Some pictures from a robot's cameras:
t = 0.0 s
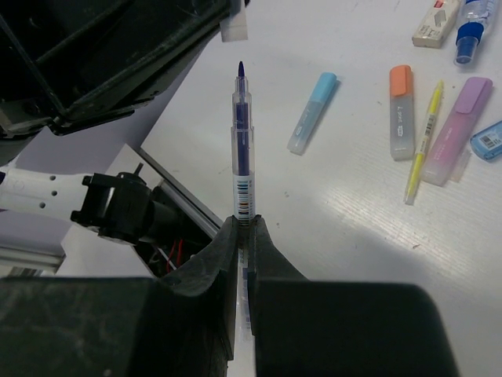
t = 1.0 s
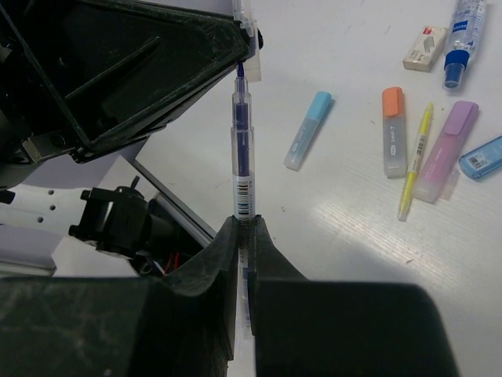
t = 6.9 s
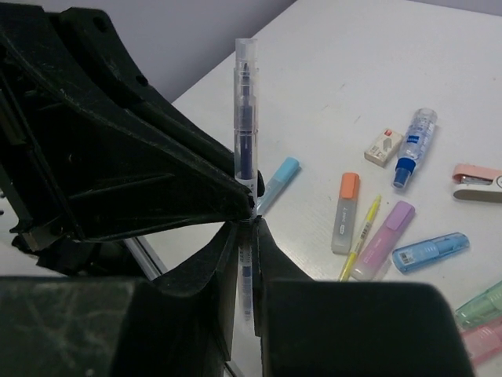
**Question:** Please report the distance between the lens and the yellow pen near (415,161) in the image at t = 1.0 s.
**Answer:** 33.5 cm from the camera.

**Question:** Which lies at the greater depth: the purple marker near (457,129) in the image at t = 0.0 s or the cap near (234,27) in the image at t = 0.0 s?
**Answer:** The purple marker is the more distant one.

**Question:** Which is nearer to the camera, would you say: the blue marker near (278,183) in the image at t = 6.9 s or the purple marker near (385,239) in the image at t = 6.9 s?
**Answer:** The purple marker is closer.

